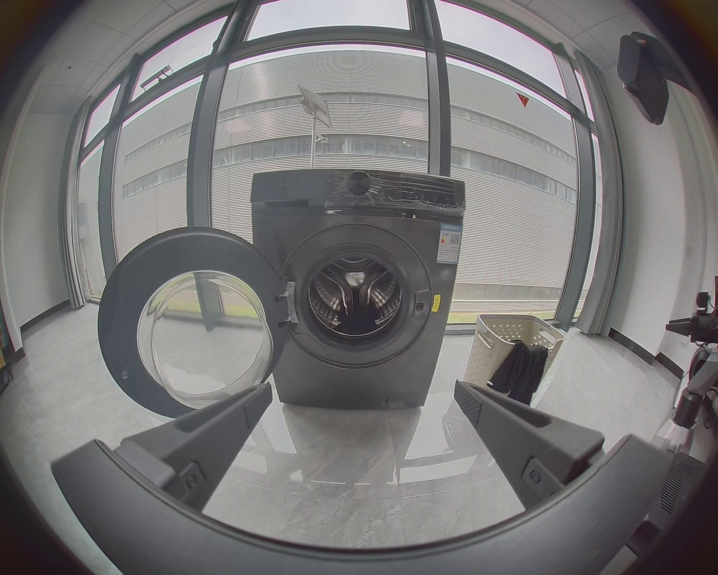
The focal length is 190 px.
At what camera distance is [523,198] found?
102.9cm

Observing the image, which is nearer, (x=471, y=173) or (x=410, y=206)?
(x=410, y=206)

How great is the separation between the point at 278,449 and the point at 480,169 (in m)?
1.718

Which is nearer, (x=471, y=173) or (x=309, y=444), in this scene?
(x=309, y=444)

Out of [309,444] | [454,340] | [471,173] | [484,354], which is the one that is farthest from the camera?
[454,340]

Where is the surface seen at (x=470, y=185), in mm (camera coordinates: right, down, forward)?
(692, -629, 1016)

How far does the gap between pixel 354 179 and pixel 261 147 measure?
3.236 ft

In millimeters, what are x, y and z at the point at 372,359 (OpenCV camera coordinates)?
(46, 239, 623)

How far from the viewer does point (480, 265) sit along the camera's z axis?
118.3 centimetres

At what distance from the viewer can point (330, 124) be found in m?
0.930

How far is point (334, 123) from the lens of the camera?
0.928m

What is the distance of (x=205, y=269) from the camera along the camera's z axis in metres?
0.330

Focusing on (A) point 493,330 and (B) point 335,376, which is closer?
(B) point 335,376

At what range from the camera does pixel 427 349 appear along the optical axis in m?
0.610

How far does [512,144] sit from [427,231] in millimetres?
1258

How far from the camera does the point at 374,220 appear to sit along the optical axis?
19.05 inches

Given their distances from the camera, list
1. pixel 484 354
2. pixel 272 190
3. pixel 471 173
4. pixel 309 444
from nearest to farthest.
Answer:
pixel 272 190
pixel 309 444
pixel 484 354
pixel 471 173

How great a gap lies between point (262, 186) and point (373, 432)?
0.875 metres

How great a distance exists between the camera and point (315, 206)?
1.538 feet

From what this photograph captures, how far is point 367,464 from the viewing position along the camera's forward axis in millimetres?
492

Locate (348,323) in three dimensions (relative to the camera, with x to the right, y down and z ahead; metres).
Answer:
(-0.035, 0.126, 0.674)

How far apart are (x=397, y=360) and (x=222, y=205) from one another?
53.70 inches

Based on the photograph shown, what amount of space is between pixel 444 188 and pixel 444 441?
835mm
